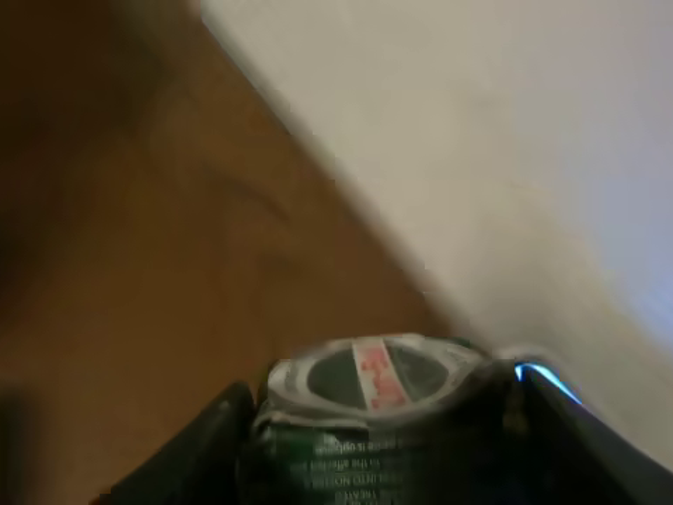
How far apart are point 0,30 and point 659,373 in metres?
0.567

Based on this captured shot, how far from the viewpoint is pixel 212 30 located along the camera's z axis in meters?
0.483

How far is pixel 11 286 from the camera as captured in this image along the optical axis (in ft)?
0.976

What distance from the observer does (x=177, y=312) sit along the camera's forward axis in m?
0.311

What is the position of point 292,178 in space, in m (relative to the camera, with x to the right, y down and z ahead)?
(-0.037, -0.063, 0.396)

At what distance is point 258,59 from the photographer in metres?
0.450

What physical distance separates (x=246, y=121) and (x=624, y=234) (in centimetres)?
32.4

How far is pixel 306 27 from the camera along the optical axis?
37.4cm

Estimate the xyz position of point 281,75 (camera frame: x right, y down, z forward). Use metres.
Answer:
(-0.051, -0.166, 0.430)

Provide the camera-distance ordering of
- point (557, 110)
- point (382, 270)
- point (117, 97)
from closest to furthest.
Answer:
1. point (557, 110)
2. point (382, 270)
3. point (117, 97)

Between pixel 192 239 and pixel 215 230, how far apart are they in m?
0.018

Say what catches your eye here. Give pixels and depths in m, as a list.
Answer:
- pale wall [564,140]: 0.235 m

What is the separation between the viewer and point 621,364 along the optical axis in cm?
25.9

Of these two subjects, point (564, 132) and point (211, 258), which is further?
point (211, 258)

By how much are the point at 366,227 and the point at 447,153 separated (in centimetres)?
10.6

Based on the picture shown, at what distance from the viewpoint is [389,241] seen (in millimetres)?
383

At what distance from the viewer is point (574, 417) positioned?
0.230 feet

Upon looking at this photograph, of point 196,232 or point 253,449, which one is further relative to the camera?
point 196,232
